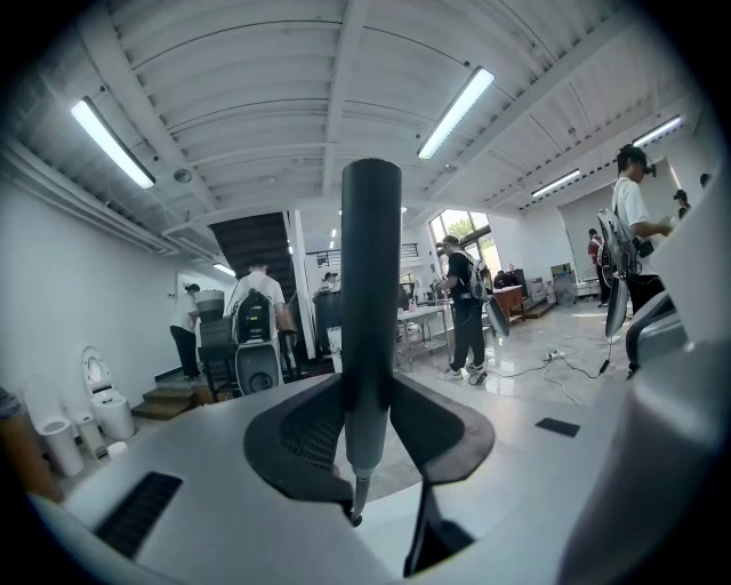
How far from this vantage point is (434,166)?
3.69 metres

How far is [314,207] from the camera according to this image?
12.964 feet

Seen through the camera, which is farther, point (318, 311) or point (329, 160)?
point (318, 311)

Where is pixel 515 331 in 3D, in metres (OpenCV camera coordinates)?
(4.110, 1.264, 3.994)

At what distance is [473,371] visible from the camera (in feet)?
8.82

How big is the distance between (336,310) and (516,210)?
9178mm

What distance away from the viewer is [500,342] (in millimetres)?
3662

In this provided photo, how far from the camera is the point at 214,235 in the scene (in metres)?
3.66

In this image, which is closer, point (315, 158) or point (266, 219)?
point (315, 158)

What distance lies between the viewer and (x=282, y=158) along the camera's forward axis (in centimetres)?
265.4

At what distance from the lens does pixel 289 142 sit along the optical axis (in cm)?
235.0

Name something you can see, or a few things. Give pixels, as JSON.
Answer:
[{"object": "rod", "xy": [372, 321]}]

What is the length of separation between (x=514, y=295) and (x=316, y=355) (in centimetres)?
622.8

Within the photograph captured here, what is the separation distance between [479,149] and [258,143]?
4.33 m

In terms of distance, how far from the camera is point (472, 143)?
9.328 ft

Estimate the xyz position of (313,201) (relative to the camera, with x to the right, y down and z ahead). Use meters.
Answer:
(-1.355, -2.037, 3.742)

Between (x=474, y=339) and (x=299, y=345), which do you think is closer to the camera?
(x=474, y=339)

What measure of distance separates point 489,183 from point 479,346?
521.2 cm
